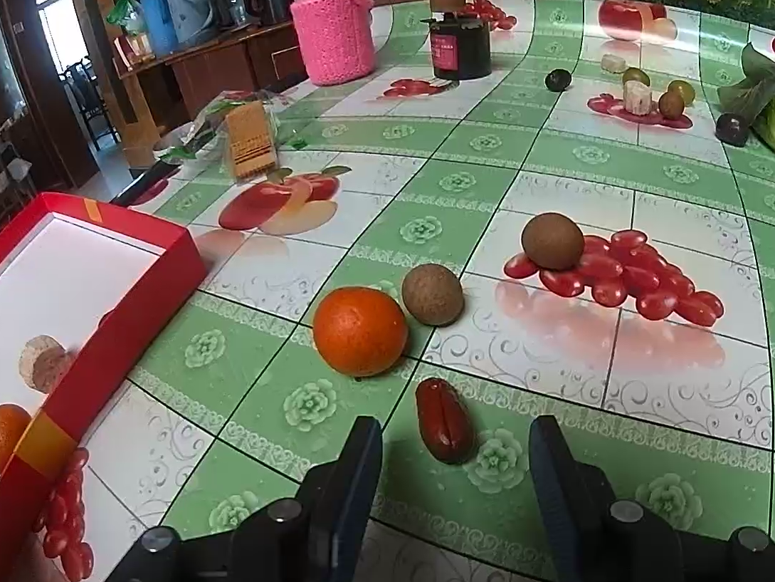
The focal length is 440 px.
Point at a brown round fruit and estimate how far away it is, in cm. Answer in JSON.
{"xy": [431, 297], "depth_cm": 15.7}
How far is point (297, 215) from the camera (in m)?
0.234
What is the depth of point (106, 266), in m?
0.213
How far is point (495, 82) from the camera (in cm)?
35.7
